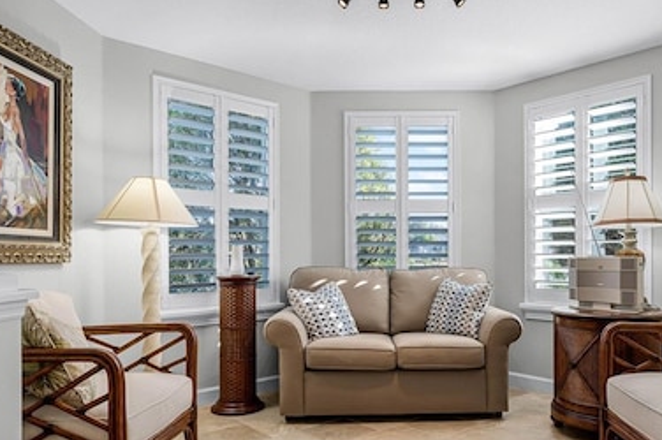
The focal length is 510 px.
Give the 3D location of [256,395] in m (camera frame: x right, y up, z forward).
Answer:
(-0.54, -1.33, 3.87)

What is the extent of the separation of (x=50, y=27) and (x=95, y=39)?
1.53ft

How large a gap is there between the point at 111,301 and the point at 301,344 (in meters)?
1.36

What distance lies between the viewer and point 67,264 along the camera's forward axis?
3.43m

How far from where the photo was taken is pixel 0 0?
298 cm

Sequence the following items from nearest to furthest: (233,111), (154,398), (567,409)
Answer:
(154,398) < (567,409) < (233,111)

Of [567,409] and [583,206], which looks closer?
[567,409]

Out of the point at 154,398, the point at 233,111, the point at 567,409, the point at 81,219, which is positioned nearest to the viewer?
the point at 154,398

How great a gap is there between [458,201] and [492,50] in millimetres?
1352

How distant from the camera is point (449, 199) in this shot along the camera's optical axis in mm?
4565

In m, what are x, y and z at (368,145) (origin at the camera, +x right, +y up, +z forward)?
(0.37, 0.67, 4.72)

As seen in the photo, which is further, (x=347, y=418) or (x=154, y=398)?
(x=347, y=418)

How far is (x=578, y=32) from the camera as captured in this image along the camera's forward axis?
3379 millimetres

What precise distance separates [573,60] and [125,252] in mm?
3628

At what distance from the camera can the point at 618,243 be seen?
11.8ft

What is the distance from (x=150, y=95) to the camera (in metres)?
4.07

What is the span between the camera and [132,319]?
12.6ft

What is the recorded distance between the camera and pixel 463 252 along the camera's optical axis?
178 inches

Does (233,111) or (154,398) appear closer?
(154,398)

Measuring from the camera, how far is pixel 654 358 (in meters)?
2.52

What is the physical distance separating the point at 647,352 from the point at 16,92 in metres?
3.67

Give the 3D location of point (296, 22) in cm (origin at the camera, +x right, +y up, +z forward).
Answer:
(-20, 127, 347)

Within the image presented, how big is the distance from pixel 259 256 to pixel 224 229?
0.39 m
